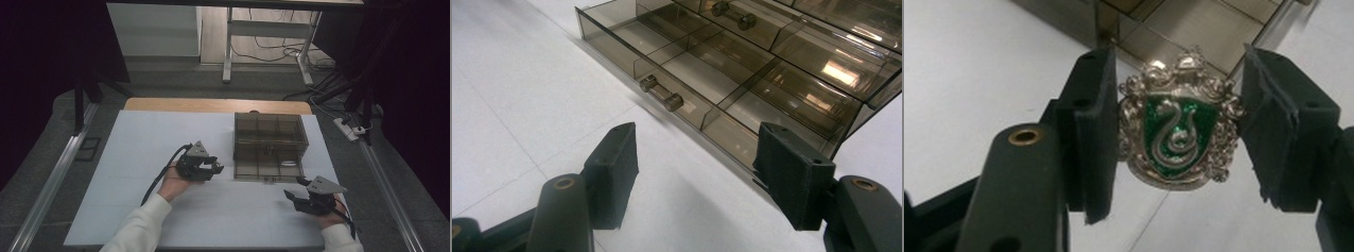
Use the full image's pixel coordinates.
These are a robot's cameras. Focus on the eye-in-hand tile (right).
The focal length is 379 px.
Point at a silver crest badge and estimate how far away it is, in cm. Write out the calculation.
Location: (1179, 122)
Edge pixels: (1120, 119), (1238, 119)
Size in pixels = 1238 - 1120 = 118 px
Real size: about 3.0 cm
Distance from the camera = focal length * real size / size in pixels = 379 * 3.0 / 118 = 9.6 cm
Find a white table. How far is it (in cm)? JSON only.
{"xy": [908, 54], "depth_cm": 20.5}
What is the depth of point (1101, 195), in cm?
8.6
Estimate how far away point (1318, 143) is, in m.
0.080
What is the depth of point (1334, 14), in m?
0.248
